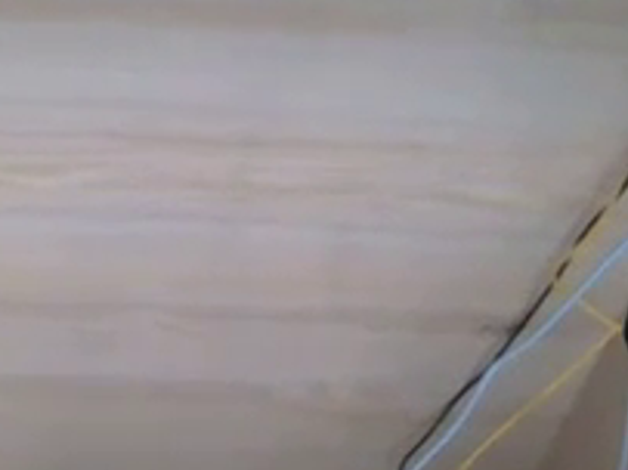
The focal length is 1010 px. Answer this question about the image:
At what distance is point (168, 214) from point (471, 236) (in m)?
0.273

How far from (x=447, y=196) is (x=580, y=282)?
177mm

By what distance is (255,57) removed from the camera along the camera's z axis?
0.817 meters

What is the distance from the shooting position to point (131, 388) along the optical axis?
1032 millimetres

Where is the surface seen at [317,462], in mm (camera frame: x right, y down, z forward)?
(4, 254, 1159)

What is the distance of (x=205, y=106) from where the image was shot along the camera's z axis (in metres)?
0.836

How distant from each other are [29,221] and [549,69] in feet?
1.424

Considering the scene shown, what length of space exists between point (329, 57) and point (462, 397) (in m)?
0.442

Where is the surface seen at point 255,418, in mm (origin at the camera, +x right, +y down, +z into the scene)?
(-61, 195, 1092)

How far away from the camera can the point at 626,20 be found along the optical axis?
2.804ft

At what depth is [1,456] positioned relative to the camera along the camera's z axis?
106.8 cm

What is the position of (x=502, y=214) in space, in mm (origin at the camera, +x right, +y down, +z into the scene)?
(162, -13, 961)

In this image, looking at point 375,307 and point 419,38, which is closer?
point 419,38

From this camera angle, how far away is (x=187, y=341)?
3.282ft

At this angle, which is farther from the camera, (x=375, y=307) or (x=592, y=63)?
(x=375, y=307)

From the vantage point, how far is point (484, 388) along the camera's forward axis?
3.628 ft

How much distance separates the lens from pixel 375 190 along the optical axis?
92.1 centimetres

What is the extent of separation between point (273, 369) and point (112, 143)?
1.035 ft

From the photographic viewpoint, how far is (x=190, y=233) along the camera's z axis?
915 millimetres

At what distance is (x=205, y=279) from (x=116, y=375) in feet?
0.495
